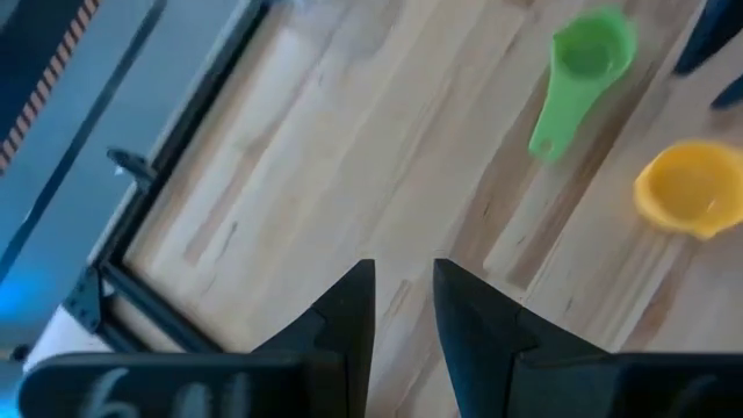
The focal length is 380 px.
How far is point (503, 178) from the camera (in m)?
0.362
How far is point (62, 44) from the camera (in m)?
1.711
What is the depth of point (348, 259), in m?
0.388
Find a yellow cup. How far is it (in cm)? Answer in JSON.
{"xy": [690, 181], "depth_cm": 31.3}
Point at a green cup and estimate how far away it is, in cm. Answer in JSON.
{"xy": [594, 45], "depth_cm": 35.4}
